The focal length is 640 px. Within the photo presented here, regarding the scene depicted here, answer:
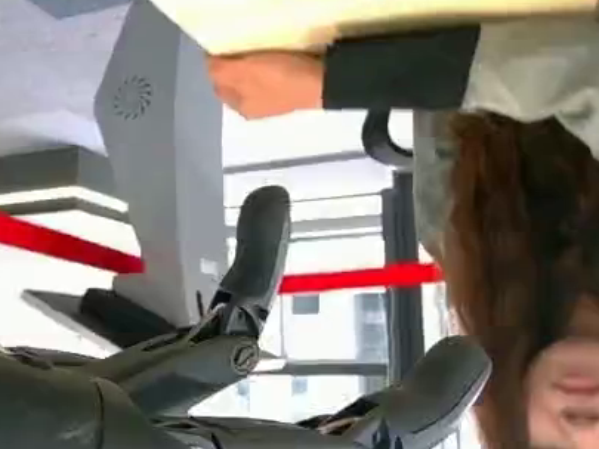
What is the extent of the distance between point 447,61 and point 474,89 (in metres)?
0.032

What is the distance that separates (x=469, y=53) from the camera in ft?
1.654

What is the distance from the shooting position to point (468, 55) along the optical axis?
0.504 m

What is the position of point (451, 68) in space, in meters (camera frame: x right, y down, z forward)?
(0.123, -0.126, 0.510)

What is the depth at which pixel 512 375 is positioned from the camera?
0.615 m

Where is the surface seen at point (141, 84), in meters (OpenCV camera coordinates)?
(-0.300, -0.267, 1.213)

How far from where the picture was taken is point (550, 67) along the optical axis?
49.6cm

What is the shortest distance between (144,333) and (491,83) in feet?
2.555

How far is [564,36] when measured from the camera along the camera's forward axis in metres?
0.496

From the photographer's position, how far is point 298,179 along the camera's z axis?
320.7cm

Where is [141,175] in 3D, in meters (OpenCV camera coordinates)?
(-0.294, -0.094, 1.197)

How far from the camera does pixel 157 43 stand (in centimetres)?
120.4

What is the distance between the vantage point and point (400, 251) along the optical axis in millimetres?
3127

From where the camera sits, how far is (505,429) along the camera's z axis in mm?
608
